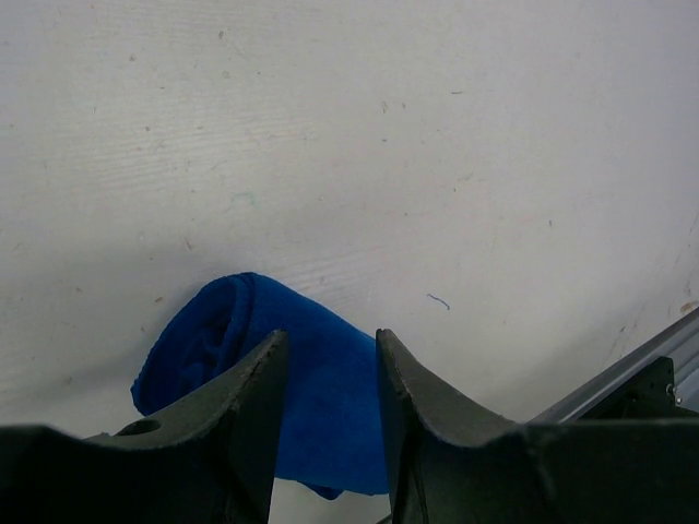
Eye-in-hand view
[INFO] distance, fingertips to the blue towel near (x=331, y=441): 0.07 m
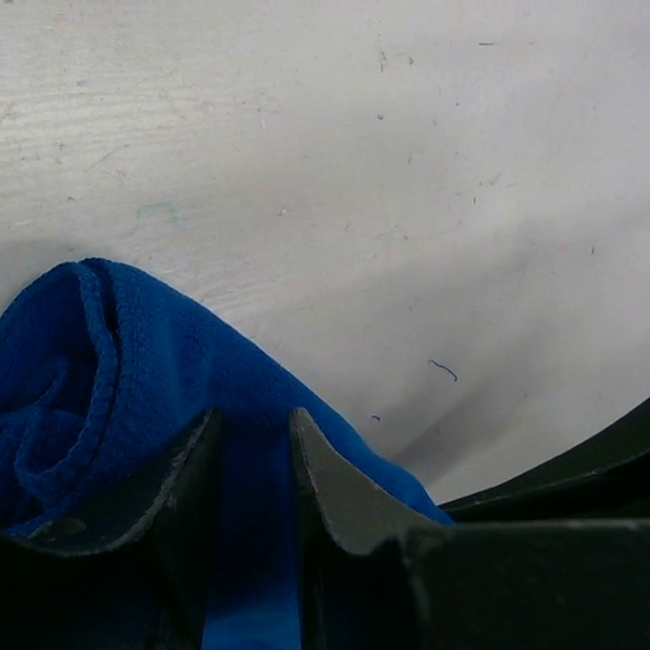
[INFO] distance, fingertips to the blue towel near (x=99, y=364): 0.04 m
